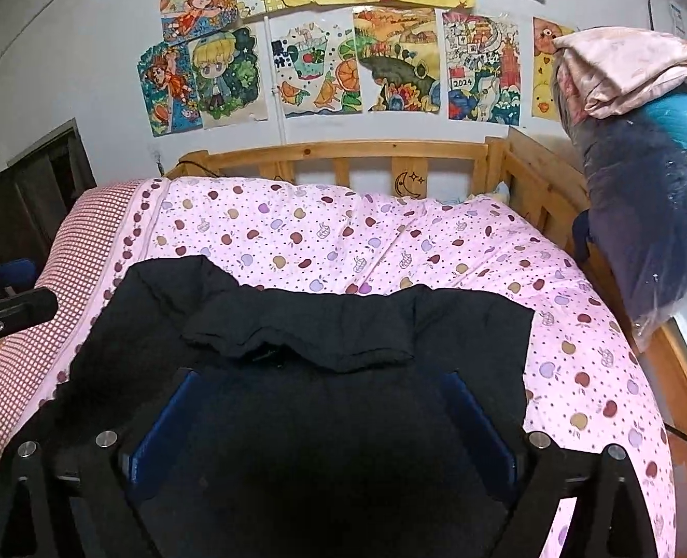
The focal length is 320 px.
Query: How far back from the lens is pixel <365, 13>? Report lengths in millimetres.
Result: 695
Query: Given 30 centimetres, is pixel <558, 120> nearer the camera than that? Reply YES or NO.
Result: NO
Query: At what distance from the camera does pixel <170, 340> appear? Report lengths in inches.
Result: 12.1
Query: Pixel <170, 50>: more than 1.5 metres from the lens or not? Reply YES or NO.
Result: NO
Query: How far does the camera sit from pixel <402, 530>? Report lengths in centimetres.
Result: 16.9
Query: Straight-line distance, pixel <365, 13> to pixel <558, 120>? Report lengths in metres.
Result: 0.705
